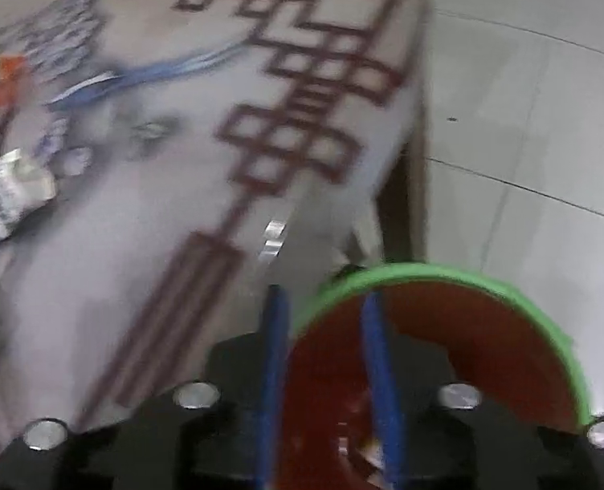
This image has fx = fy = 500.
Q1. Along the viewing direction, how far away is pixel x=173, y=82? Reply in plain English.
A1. Pixel x=173, y=82 appears at a camera distance of 40.3 centimeters.

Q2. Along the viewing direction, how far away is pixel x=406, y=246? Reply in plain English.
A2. Pixel x=406, y=246 appears at a camera distance of 73.9 centimeters.

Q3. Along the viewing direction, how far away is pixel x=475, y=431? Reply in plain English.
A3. Pixel x=475, y=431 appears at a camera distance of 7.3 centimeters.

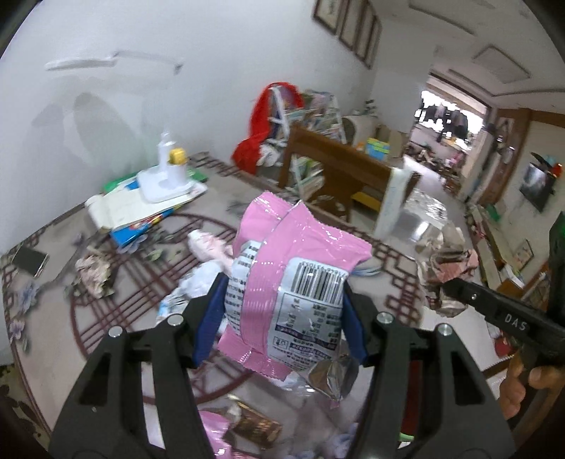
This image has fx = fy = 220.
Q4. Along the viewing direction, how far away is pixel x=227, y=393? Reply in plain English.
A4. Pixel x=227, y=393 appears at a camera distance of 23.3 centimeters.

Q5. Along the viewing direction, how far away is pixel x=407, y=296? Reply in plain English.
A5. Pixel x=407, y=296 appears at a camera distance of 43.0 centimeters.

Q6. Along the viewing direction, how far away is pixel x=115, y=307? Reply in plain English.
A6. Pixel x=115, y=307 appears at a camera distance of 28.5 centimeters.

